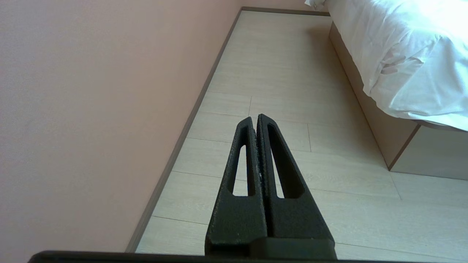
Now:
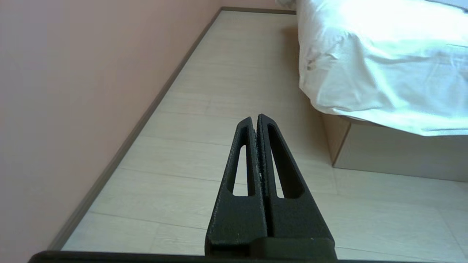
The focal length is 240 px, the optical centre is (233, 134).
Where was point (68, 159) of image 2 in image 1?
[140, 163]
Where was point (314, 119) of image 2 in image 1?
[360, 122]
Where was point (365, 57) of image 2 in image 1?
[456, 61]
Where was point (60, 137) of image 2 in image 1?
[136, 140]
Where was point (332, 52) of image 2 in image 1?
[419, 56]
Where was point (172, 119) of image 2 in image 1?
[217, 121]
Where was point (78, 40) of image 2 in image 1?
[153, 40]
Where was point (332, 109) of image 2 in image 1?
[407, 113]
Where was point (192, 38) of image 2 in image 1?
[222, 38]
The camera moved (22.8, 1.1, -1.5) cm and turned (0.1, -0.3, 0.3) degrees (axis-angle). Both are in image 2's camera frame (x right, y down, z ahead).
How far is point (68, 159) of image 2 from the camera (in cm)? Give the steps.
Same point in image 1: (140, 163)
Lens distortion: small
With the camera's turn undone = (140, 163) rotated by (-0.1, 0.3, -0.3) degrees = (142, 164)
Disparity in x = 142 - 68 = 74 px
Pixels from centre = 142 - 233 = -91 px
Depth = (focal length · move right - pixels from centre · move ahead) / disparity = (240 · 22.8 - (-91) · (-1.5)) / 74 = (5472 - 136.5) / 74 = 5335.5 / 74 = 72.1 cm
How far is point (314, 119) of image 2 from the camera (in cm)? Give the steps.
Same point in image 1: (360, 122)
Lens distortion: small
With the camera's turn undone = (360, 122) rotated by (-0.1, 0.3, -0.3) degrees = (362, 122)
Disparity in x = 362 - 314 = 48 px
Pixels from centre = 362 - 233 = 129 px
Depth = (focal length · move right - pixels from centre · move ahead) / disparity = (240 · 22.8 - 129 · (-1.5)) / 48 = (5472 - (-193.5)) / 48 = 5665.5 / 48 = 118.0 cm
